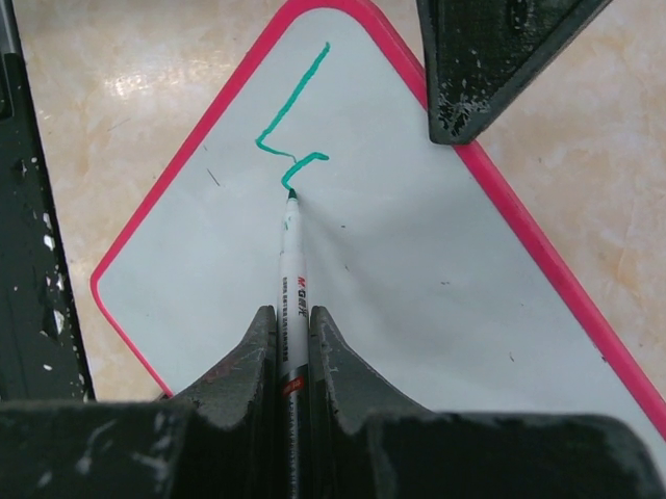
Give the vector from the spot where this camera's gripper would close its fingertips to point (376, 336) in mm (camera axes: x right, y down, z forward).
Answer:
(30, 16, 48)

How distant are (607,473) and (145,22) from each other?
40.6 centimetres

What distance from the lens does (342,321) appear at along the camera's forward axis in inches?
7.95

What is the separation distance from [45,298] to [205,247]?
0.626 ft

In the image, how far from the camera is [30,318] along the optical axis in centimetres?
32.7

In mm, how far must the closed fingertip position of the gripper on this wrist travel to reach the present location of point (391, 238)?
48

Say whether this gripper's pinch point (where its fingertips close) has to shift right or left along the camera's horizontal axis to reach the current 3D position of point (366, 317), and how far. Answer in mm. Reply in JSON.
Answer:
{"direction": "right", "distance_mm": 26}

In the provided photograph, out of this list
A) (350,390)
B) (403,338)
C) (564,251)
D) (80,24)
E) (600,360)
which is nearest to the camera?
(350,390)

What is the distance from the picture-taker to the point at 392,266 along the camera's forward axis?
176mm

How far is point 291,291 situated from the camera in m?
0.142

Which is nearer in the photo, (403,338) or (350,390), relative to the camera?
(350,390)

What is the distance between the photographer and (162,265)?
0.250 metres

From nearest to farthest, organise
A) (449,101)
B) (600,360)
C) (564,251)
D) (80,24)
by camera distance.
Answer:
(449,101) < (600,360) < (80,24) < (564,251)

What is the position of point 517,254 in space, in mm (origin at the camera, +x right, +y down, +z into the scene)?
(60, 2, 150)

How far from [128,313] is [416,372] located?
0.200 metres

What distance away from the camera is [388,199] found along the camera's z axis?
6.46 inches

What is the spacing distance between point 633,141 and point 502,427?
46.7 cm

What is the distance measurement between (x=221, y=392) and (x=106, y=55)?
1.169 feet

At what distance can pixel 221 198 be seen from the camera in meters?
0.204

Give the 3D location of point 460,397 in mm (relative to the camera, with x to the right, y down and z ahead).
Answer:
(53, 62, 190)

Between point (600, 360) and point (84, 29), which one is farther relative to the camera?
point (84, 29)

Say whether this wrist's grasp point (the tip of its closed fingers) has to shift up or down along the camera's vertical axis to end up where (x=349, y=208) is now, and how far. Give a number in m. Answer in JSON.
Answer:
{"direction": "up", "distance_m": 0.037}

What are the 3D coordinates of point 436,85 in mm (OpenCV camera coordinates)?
(29, -47, 129)

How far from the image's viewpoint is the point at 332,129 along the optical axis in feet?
0.533

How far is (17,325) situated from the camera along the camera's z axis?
12.81 inches

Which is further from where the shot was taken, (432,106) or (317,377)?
(432,106)

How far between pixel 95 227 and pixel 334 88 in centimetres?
26.3
